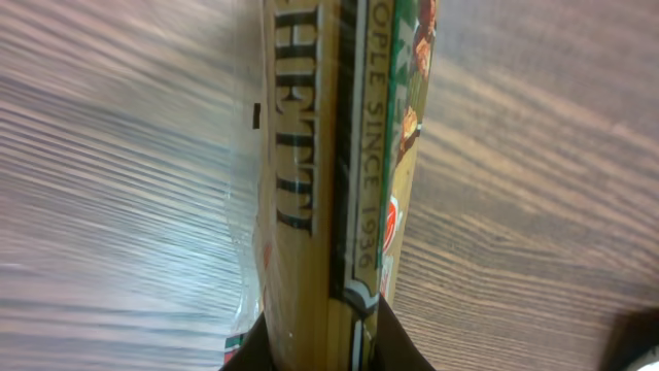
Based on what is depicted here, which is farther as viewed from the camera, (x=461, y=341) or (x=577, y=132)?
(x=461, y=341)

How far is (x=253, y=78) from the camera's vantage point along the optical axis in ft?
0.47

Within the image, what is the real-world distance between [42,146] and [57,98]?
0.075ft

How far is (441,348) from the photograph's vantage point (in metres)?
0.20

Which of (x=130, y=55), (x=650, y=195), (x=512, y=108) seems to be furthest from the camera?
(x=650, y=195)

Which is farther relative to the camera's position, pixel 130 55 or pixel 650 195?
pixel 650 195

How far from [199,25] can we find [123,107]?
0.156 ft

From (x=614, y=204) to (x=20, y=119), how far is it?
0.944 feet

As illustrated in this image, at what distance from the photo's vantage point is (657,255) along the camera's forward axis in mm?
190

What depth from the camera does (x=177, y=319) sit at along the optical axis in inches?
6.96

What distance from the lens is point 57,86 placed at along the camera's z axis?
0.14m

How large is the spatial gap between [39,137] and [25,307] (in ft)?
0.30

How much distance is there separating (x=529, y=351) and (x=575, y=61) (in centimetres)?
17.0

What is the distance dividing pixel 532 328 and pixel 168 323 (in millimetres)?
211

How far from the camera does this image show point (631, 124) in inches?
6.43

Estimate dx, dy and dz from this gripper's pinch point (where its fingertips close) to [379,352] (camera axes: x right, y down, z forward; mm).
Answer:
(10, -3, -33)

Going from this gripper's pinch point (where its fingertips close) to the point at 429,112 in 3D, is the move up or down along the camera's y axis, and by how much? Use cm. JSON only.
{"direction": "up", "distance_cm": 6.8}

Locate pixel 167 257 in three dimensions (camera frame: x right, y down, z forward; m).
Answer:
(-0.079, 0.036, 0.165)

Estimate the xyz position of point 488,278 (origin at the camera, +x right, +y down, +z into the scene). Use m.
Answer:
(0.091, 0.053, 0.186)

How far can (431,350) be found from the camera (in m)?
0.20

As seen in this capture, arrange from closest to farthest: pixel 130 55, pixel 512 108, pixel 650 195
pixel 130 55 → pixel 512 108 → pixel 650 195

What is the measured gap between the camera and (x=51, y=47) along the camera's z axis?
0.13 meters

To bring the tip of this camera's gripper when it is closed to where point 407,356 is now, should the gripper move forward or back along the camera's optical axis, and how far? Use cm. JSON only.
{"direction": "back", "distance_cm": 3.6}

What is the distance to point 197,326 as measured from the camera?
0.588 feet

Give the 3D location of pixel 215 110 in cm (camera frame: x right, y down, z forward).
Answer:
(-4.8, -3.2, 14.4)

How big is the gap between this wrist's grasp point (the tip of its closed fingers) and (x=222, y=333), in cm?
11.4
